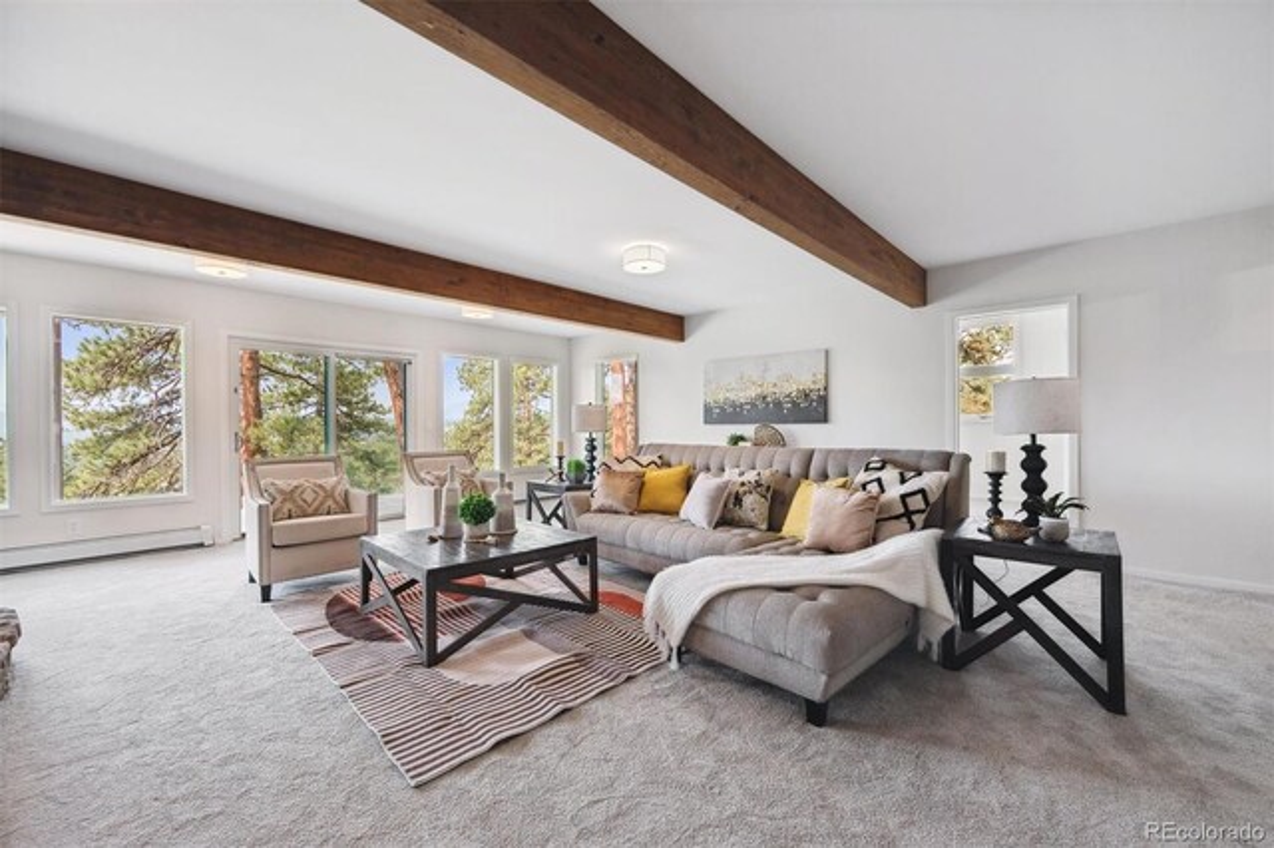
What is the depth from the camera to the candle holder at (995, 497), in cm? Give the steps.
Opposite edges: (995, 468), (995, 523)
Real size across the line of sight ≈ 25.9 cm
Size in pixels = 523 − 468 = 55 px
Focal length ≈ 550 px
Depth = focal length × real size ÷ size in pixels = 550 × 25.9 ÷ 55 = 259.0 cm
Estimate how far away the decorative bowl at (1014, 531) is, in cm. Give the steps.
Opposite edges: (989, 526), (1034, 533)
Real size across the line of sight ≈ 19.3 cm
Size in pixels = √((1034 − 989)² + (533 − 526)²) = 46 px
Depth = focal length × real size ÷ size in pixels = 550 × 19.3 ÷ 46 = 230.8 cm
